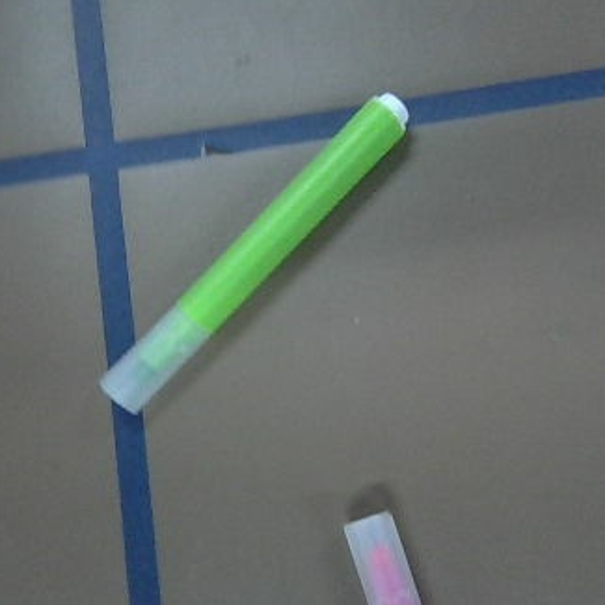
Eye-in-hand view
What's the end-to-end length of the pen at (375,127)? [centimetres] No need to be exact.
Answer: Approximately 13cm
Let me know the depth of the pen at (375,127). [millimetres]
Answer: Approximately 276mm
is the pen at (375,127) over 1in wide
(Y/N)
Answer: N
